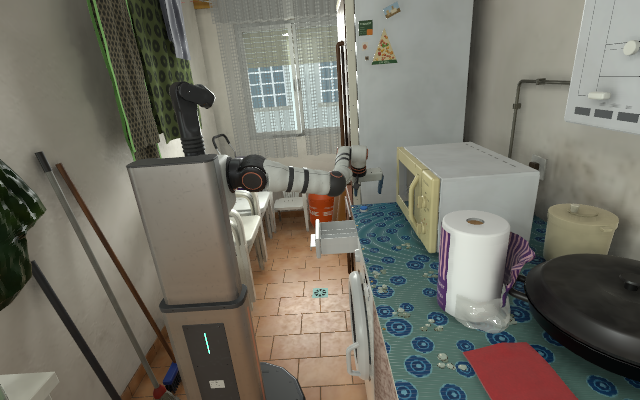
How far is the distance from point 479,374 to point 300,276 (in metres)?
2.026

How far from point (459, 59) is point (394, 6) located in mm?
409

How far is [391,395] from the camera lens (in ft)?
2.612

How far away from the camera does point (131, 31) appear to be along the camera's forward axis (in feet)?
5.310

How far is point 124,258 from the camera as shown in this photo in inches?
68.37

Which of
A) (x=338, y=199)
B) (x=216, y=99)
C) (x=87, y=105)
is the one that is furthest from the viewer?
(x=216, y=99)

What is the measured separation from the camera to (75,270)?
1.400 meters

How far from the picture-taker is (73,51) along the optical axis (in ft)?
4.856

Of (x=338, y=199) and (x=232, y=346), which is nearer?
(x=232, y=346)

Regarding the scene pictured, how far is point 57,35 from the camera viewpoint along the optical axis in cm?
139.5

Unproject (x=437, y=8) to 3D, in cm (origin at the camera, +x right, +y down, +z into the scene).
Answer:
(55.2, -90.0, 155.2)

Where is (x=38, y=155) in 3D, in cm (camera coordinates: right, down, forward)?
(-105.5, -16.7, 123.8)

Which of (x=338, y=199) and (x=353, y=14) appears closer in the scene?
(x=353, y=14)

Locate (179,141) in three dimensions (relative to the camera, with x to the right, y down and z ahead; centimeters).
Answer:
(-106.5, -44.3, 250.3)

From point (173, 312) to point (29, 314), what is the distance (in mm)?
651

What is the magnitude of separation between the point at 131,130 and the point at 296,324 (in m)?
1.454

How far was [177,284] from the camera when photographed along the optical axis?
94.4cm

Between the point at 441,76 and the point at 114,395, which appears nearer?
the point at 114,395

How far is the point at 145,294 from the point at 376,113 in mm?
1648

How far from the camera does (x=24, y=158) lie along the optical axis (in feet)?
3.937

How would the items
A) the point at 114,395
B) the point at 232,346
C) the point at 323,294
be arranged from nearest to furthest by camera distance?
1. the point at 232,346
2. the point at 114,395
3. the point at 323,294

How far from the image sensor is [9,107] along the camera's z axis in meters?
1.157

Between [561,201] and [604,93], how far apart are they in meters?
0.638
